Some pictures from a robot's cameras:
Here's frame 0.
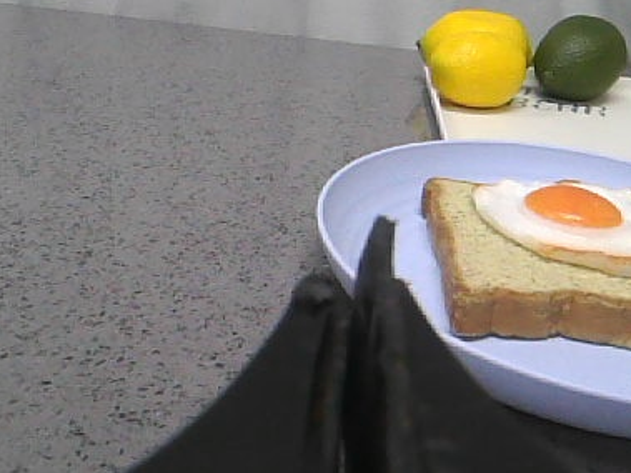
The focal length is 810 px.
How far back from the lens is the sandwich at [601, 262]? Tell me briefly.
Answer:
Approximately 313 mm.
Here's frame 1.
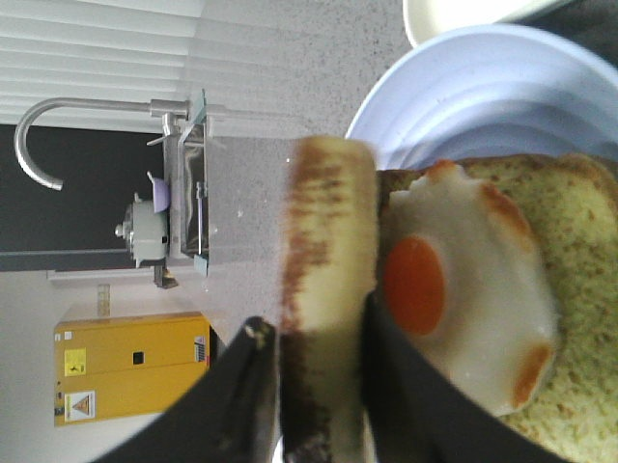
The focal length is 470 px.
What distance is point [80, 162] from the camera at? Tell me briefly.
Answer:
Around 1852 mm.
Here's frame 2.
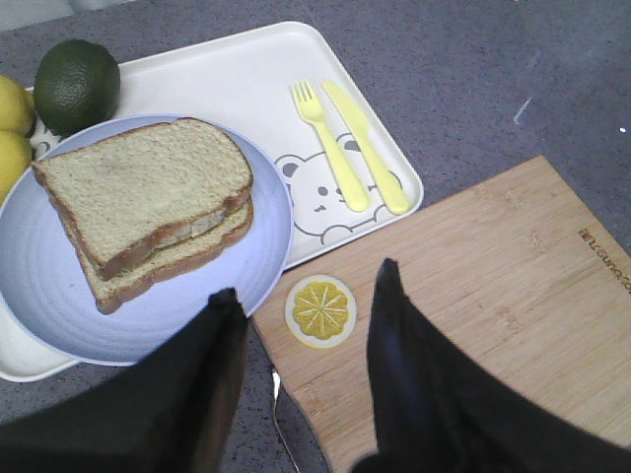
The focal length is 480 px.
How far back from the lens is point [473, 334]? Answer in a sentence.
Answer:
It's roughly 388 mm from the lens.
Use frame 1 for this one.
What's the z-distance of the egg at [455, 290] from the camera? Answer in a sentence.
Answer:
It's about 159 mm away.
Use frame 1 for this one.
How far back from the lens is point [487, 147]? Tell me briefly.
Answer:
About 197 mm.
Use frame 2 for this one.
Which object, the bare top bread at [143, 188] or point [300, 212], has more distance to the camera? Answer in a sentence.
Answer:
I think point [300, 212].
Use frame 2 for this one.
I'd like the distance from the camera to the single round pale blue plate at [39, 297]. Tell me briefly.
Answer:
356 mm from the camera.
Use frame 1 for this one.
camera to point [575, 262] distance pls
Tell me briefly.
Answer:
Around 127 mm.
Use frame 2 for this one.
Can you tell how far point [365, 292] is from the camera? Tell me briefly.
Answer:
Roughly 393 mm from the viewpoint.
